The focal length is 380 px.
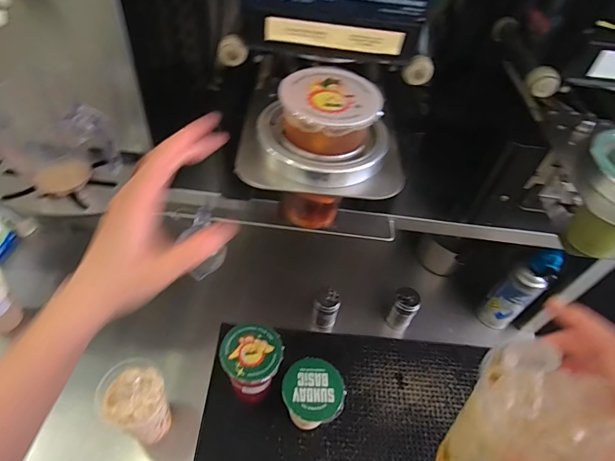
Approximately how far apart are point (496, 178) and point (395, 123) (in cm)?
34.6

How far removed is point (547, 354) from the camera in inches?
10.65

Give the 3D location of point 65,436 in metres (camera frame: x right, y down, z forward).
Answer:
(-0.869, 0.740, 1.326)

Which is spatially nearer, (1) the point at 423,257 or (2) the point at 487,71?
(2) the point at 487,71

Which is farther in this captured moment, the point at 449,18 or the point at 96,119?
the point at 449,18

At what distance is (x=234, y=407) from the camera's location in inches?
25.87

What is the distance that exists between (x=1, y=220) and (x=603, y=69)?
1.066 m

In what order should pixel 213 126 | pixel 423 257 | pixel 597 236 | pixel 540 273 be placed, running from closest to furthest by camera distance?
pixel 213 126 → pixel 597 236 → pixel 540 273 → pixel 423 257

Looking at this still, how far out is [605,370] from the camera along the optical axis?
0.230 m

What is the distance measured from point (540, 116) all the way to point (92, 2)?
1.797 ft

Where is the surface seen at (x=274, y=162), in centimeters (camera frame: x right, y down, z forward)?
(-3.4, -6.8, 38.2)

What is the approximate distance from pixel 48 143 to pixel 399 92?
619 millimetres

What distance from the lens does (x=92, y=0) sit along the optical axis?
424 millimetres

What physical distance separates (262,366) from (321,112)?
15.55 inches

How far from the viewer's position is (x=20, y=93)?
1.437 ft

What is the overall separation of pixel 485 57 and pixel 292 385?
24.54 inches

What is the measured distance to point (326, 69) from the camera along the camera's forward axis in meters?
0.378

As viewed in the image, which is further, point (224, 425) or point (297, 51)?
point (224, 425)

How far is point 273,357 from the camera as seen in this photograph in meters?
0.578

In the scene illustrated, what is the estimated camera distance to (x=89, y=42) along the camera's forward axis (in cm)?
44.4

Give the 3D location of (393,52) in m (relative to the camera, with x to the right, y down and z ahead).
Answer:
(0.089, -0.187, 0.404)

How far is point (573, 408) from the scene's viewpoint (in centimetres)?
25.1

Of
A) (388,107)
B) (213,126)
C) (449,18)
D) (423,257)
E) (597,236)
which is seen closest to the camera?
(213,126)
